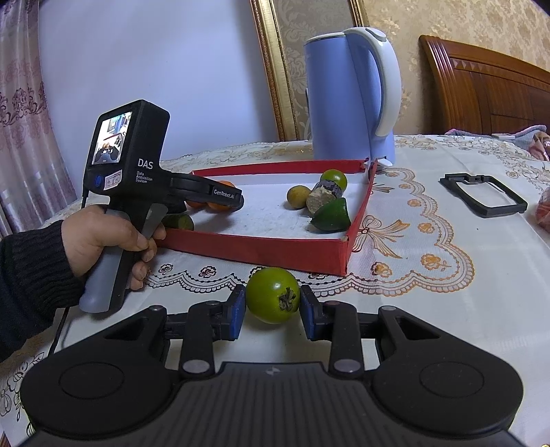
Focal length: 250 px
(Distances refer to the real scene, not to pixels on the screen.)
- direct distance pixel (x=167, y=196)–pixel (x=92, y=223): 73 mm
- camera-to-pixel (x=255, y=196) distance: 371 mm
- pixel (x=285, y=206) depth from viewpoint: 326 mm
- lens-to-pixel (x=92, y=223) distance: 176 mm
- est. distance pixel (x=285, y=206) to pixel (x=117, y=402): 300 mm
